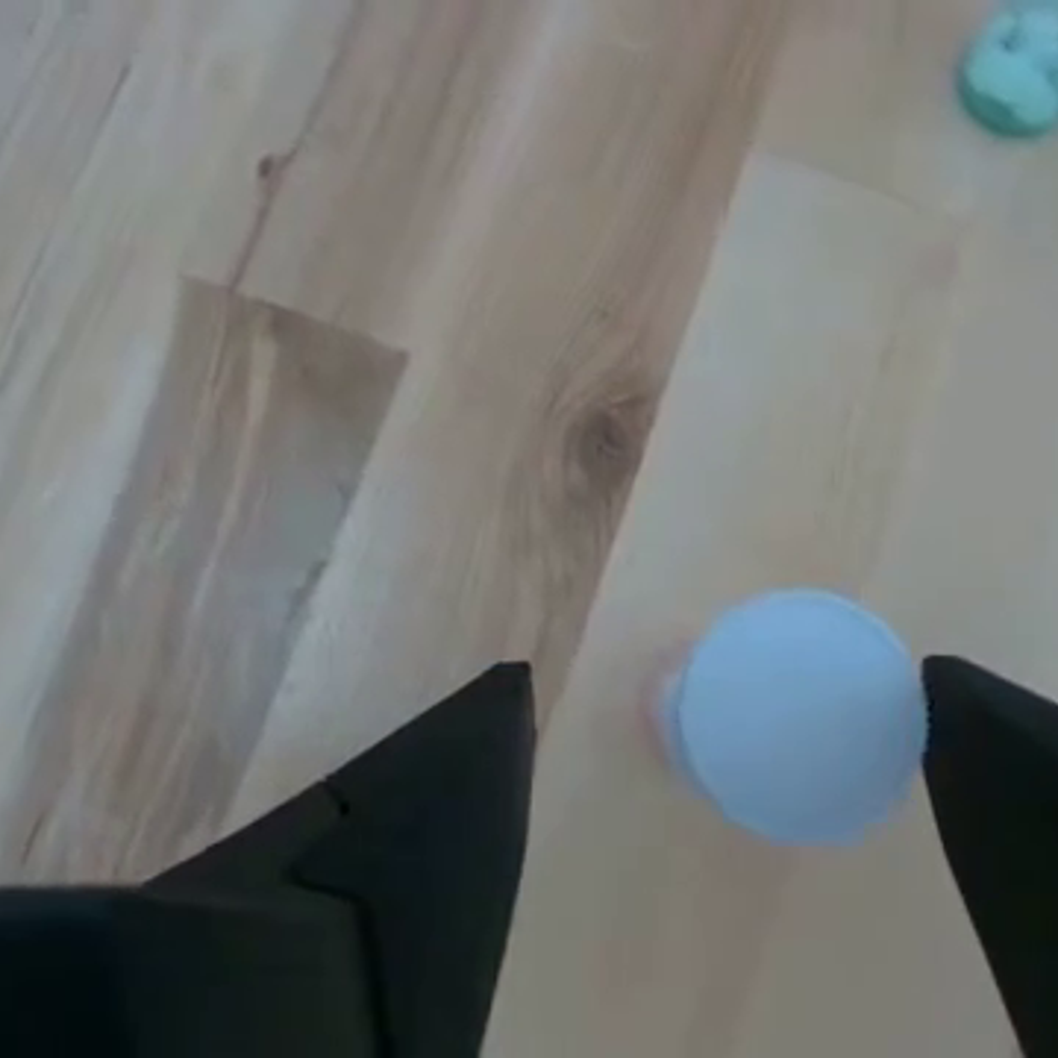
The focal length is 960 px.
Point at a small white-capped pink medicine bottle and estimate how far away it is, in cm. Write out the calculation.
Pixel: (797, 721)
Opposite edges: (710, 626), (893, 809)
Apparent span = sqrt((893 - 710)^2 + (809 - 626)^2) = 259 px
Physical span ≈ 2.7 cm
Depth = focal length * physical span / apparent span = 960 * 2.7 / 259 = 10.0 cm
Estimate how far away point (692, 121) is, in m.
0.177
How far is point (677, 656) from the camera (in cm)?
16.1
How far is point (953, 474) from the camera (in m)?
0.171
